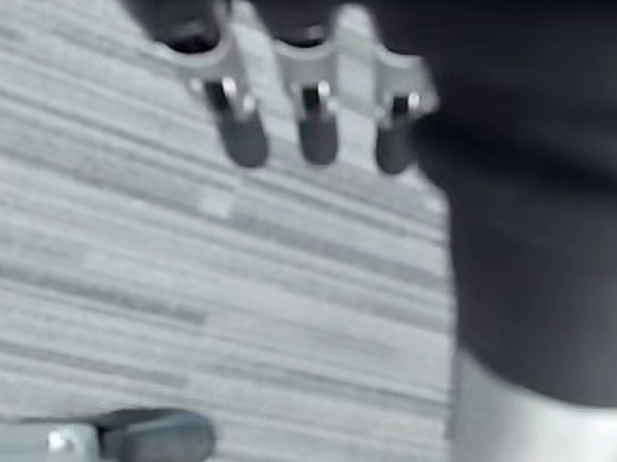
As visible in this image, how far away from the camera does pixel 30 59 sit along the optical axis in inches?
24.32

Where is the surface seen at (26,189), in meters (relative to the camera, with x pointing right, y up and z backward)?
(-0.282, 0.041, -0.587)

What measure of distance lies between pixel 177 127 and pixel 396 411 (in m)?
0.42

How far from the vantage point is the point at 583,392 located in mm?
58

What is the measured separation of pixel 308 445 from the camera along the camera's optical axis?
59.2 cm

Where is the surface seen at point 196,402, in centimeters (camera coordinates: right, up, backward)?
(-11.8, -18.5, -57.6)

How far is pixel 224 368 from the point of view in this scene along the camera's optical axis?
0.59 m

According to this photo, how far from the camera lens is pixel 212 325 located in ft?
1.95

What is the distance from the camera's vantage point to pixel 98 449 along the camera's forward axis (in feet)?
1.65

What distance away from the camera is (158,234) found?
0.60m

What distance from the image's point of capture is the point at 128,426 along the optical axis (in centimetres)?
53.0

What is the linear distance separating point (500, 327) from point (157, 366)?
56.1cm

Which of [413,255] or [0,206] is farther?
[413,255]

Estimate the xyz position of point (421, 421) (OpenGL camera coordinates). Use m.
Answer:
(0.141, -0.237, -0.623)

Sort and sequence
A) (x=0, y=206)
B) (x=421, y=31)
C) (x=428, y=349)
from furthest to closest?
(x=428, y=349) → (x=0, y=206) → (x=421, y=31)

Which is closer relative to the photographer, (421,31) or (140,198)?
(421,31)

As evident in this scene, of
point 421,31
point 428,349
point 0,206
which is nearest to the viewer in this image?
point 421,31

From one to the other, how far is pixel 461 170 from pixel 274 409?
22.75 inches

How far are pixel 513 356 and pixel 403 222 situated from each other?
62.4cm

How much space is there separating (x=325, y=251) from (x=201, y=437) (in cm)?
24.7

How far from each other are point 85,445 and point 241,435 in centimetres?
15.9

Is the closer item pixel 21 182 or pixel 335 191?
pixel 21 182

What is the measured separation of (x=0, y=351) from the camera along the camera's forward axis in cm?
55.0
